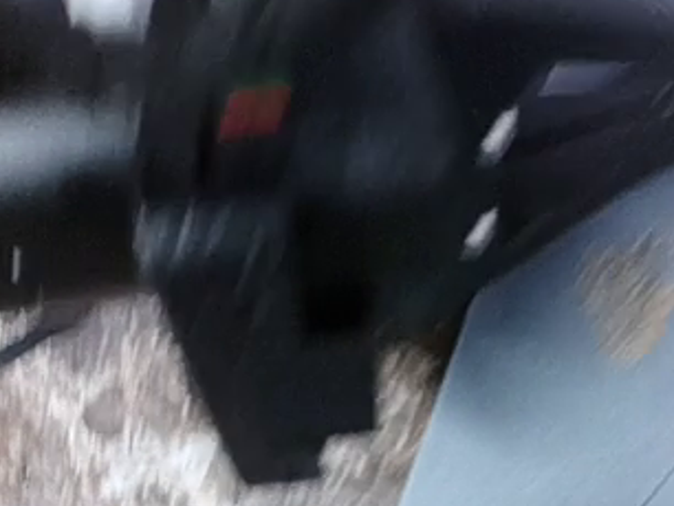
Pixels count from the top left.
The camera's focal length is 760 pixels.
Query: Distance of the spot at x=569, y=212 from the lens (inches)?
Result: 5 inches
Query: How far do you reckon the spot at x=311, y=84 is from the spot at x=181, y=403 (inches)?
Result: 5 inches
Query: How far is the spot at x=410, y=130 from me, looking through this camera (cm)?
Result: 7 centimeters
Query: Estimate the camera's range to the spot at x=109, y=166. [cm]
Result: 9 centimeters
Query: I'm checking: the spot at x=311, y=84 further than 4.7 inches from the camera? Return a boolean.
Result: False
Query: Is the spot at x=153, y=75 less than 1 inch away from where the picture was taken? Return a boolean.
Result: False
